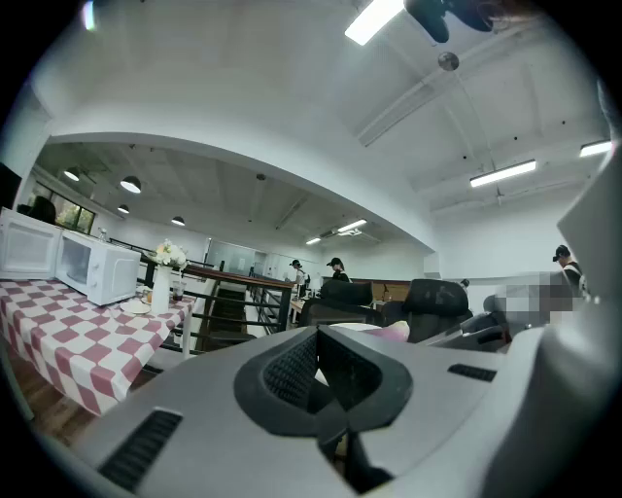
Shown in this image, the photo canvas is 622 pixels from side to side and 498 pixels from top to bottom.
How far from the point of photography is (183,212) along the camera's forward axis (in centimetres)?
431.3

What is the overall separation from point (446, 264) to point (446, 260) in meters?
0.089

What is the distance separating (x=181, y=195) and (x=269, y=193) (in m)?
3.687

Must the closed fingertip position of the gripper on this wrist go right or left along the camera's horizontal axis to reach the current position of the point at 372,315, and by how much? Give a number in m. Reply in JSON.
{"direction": "right", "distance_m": 0.289}

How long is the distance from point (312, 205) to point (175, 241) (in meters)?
5.127

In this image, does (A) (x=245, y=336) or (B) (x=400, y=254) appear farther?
(B) (x=400, y=254)

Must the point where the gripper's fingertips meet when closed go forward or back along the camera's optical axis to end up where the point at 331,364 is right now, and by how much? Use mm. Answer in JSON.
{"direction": "back", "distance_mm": 25}

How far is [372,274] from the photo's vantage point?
445.0 centimetres

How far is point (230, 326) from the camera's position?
3.763 meters

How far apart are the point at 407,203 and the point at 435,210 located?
117.3 cm

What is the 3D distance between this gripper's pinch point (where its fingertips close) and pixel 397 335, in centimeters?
11.8

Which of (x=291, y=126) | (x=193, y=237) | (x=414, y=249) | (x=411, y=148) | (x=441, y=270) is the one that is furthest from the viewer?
(x=193, y=237)

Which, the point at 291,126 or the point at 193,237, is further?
the point at 193,237

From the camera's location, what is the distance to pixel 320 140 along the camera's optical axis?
1.690 m

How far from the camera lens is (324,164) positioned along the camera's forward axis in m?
1.665

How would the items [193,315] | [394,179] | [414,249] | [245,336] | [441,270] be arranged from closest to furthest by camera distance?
[245,336], [193,315], [394,179], [441,270], [414,249]

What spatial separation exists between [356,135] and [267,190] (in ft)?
9.217

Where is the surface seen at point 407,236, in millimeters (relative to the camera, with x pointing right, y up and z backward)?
(1780, 278, -2457)

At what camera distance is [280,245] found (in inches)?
221.50

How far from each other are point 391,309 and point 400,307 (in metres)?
0.050

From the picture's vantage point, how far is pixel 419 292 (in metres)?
0.593

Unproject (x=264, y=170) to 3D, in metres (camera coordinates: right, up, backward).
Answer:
(-0.520, 0.888, -1.447)

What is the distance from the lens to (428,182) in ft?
7.826

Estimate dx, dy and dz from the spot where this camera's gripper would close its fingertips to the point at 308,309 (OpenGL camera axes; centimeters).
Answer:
(-3.2, -31.1, -77.3)

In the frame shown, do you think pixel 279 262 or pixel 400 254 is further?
pixel 279 262

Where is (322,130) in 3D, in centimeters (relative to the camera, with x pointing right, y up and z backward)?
(13.8, 169.9, -171.7)

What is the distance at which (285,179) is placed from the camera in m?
1.560
